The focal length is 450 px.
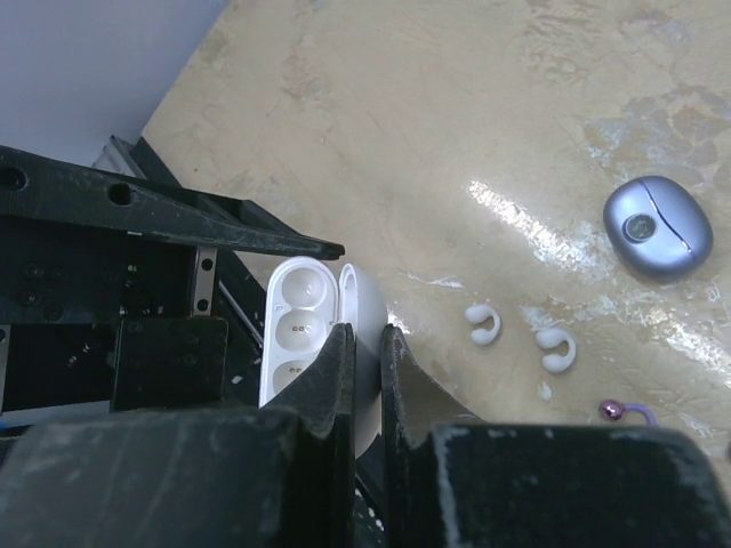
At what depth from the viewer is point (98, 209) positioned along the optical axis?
0.511 feet

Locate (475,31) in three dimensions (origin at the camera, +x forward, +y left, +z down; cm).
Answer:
(37.3, -8.5, -20.9)

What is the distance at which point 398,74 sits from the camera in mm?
404

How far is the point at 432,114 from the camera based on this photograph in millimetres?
376

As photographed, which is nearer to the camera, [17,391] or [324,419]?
[324,419]

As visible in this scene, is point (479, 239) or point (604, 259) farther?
point (479, 239)

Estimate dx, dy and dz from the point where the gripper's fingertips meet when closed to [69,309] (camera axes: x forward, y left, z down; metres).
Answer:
(0.023, 0.117, -0.007)

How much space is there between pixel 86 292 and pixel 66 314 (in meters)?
0.011

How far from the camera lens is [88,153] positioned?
2.027 feet

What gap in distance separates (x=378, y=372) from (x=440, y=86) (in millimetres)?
319

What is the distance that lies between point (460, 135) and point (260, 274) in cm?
22.2

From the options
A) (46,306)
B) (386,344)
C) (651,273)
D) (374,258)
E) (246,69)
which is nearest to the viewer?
(386,344)

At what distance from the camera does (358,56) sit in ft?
1.421

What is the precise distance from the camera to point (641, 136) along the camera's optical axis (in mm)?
292

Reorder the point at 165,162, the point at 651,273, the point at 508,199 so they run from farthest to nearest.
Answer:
the point at 165,162, the point at 508,199, the point at 651,273

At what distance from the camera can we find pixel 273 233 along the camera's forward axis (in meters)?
0.162

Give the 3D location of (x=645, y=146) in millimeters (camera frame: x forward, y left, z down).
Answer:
(289, -176, -87)

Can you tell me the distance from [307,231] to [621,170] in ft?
0.841

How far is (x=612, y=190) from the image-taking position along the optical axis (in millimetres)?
293

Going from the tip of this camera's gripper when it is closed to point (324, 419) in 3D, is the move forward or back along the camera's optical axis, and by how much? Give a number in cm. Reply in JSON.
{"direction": "back", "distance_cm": 7.6}

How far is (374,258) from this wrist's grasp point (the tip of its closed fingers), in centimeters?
22.6

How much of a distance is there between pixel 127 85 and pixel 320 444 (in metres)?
0.686

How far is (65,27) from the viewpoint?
510mm

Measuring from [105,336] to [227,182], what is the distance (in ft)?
1.064

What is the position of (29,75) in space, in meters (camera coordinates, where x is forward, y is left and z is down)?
(0.519, 0.404, -0.240)

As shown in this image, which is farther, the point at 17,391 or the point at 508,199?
the point at 508,199

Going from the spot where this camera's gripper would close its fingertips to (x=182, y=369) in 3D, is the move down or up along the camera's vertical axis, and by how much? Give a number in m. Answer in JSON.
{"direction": "down", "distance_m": 0.022}
